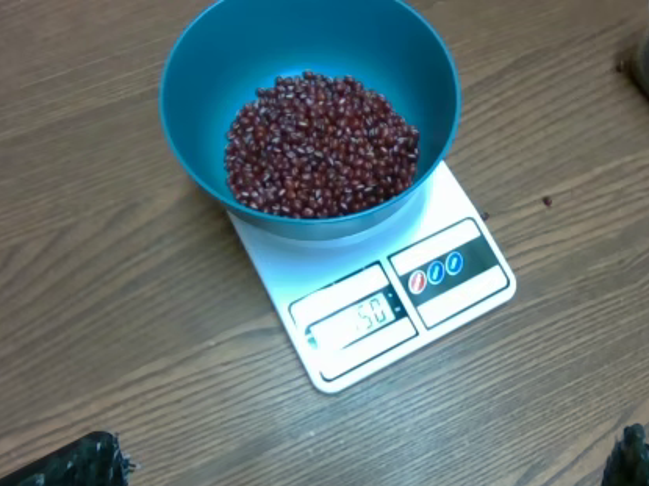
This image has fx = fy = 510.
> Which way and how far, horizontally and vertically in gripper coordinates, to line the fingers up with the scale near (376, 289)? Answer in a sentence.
The in-plane displacement from the gripper axis to the scale near (376, 289) amounts to 0.2cm right and 7.8cm down.
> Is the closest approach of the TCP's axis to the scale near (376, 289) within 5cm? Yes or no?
No
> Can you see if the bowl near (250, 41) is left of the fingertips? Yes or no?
Yes
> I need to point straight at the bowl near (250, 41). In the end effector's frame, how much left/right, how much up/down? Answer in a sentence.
In the gripper's frame, pointing the fingers straight at the bowl near (250, 41) calls for a shift of 7.8cm left and 6.8cm up.
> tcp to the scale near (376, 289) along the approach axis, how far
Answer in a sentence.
The scale near (376, 289) lies ahead of the gripper tips, along the gripper axis, by 22.5cm.
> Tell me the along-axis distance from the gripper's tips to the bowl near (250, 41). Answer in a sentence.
For the fingertips to be even with the bowl near (250, 41), the arm must advance 29.0cm.
